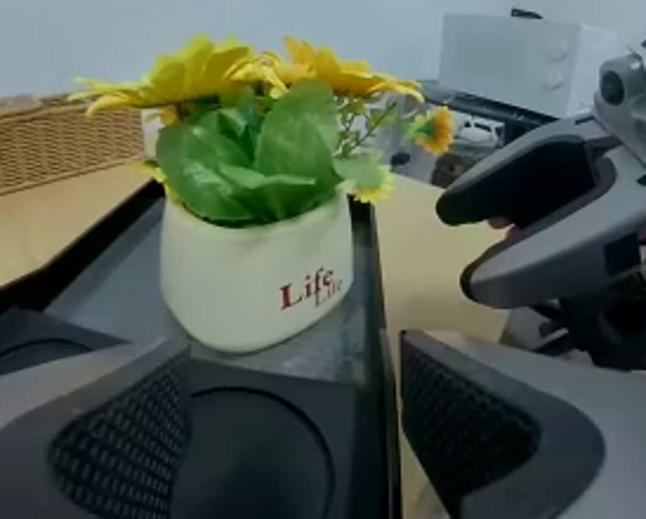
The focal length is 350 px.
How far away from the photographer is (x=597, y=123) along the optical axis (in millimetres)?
161

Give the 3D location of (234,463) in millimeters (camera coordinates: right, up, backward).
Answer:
(-34, -85, -142)

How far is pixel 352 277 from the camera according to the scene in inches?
9.90

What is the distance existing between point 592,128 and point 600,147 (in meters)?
0.016

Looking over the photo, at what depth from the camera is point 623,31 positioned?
1718 millimetres

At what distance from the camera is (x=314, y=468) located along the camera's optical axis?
143mm

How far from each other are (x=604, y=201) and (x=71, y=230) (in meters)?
0.400

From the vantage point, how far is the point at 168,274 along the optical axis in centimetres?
20.3

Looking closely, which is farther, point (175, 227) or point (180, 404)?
point (175, 227)

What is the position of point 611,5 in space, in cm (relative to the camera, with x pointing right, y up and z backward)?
(206.9, 157.7, -166.4)

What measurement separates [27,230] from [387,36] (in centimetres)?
115.7

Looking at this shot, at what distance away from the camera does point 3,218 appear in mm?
298

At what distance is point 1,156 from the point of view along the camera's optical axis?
12.19 inches

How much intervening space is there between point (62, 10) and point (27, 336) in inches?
18.92

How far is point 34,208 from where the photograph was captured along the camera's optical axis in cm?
32.3

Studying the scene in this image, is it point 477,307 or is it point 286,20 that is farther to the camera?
point 286,20

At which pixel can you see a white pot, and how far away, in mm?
[248, 267], 180 mm

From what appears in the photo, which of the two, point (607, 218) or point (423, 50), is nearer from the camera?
point (607, 218)
